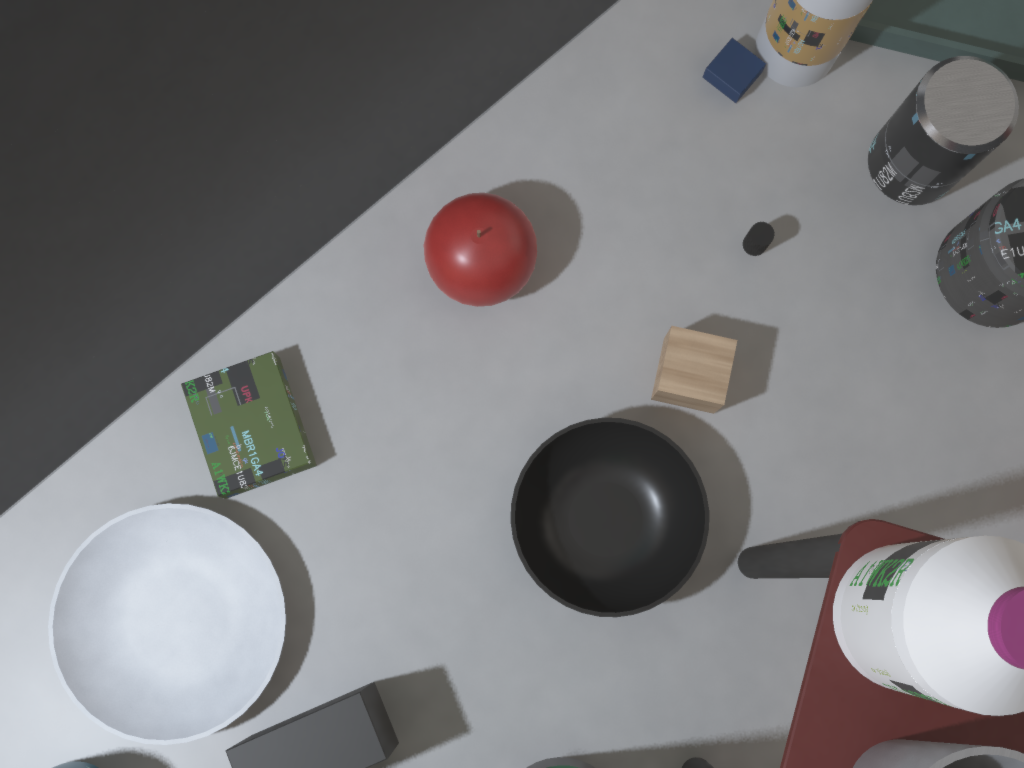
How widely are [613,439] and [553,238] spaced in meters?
0.16

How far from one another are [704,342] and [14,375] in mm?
677

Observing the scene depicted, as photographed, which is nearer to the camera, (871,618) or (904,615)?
(904,615)

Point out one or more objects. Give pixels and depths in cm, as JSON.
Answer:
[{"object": "bowl", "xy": [609, 517], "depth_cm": 89.3}, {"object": "box", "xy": [324, 736], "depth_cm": 79.4}]

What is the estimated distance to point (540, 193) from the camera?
36.73 inches

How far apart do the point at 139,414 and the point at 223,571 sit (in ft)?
0.42

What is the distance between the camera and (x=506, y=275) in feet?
2.83

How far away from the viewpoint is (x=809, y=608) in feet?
2.91

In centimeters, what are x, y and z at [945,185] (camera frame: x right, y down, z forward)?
(30.0, -13.8, 88.2)

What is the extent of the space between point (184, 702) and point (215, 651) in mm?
39

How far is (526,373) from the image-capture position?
91.2 cm

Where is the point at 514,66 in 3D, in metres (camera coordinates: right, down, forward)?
(0.003, -0.374, 1.498)

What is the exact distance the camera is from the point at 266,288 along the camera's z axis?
150.6 centimetres

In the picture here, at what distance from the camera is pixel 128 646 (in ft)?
2.89

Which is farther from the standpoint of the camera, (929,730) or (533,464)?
(533,464)

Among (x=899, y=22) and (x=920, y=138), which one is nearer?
(x=920, y=138)

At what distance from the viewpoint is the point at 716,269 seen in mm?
924

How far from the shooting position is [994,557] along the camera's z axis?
1.605 ft
